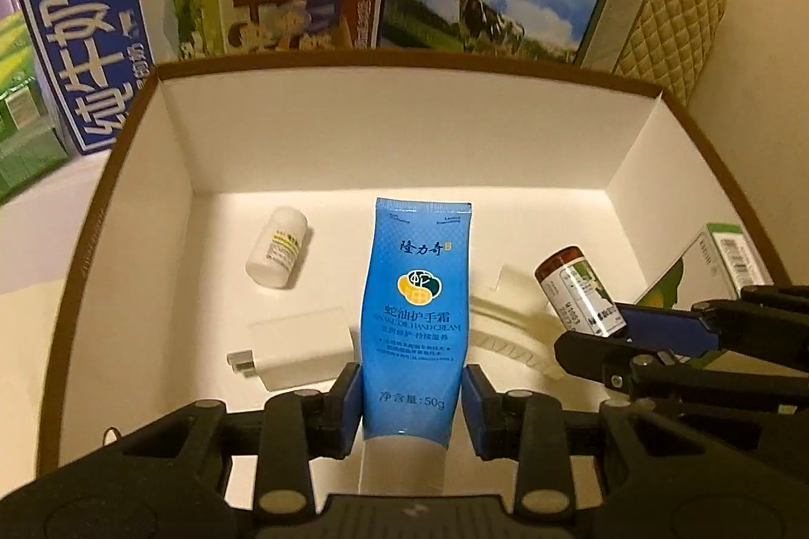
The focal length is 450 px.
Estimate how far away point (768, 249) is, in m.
0.198
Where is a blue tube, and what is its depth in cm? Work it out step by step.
Pixel: (414, 328)
Edge pixels: (361, 319), (468, 325)
Size in the image = sqrt((468 - 361)^2 + (325 - 319)^2) = 107 px
Physical size ≈ 4.0 cm
Depth = focal length * physical size / size in the image = 450 * 4.0 / 107 = 16.8 cm
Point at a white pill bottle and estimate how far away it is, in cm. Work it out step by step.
Pixel: (274, 255)
Edge pixels: (261, 285), (293, 208)
Size in the image = sqrt((293 - 261)^2 + (285 - 208)^2) = 83 px
Physical size ≈ 5.2 cm
Depth = focal length * physical size / size in the image = 450 * 5.2 / 83 = 28.2 cm
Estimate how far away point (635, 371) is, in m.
0.132
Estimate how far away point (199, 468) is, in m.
0.067
